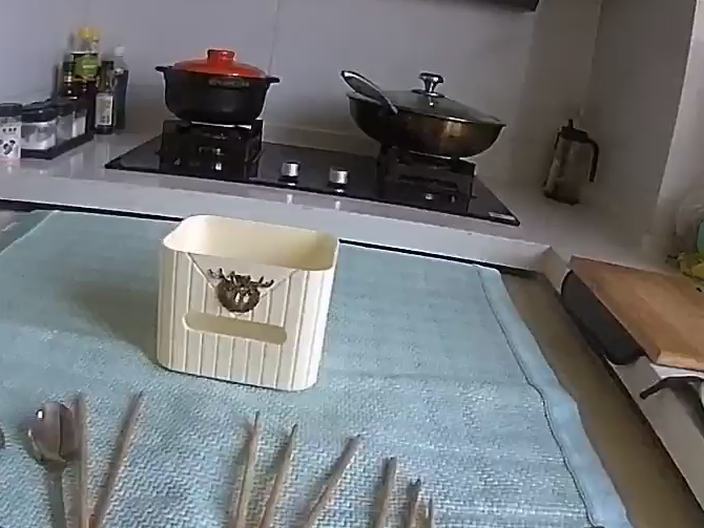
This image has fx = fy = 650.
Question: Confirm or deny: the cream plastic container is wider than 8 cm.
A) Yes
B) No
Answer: A

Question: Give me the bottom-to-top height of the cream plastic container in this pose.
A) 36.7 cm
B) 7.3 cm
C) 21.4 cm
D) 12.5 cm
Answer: D

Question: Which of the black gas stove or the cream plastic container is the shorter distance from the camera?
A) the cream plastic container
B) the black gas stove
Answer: A

